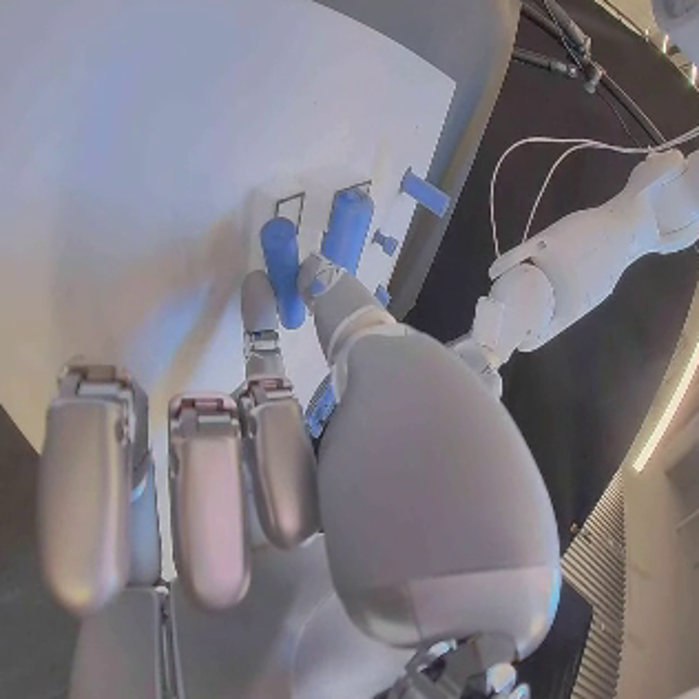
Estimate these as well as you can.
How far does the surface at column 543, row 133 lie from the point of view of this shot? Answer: 52.6 cm.
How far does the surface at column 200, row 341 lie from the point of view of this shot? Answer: 12.8 cm.
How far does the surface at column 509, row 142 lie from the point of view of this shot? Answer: 57.4 cm.
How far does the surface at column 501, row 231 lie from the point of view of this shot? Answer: 65.6 cm.
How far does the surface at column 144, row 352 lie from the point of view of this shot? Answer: 10.0 cm.
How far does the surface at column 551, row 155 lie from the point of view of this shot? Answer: 53.3 cm.
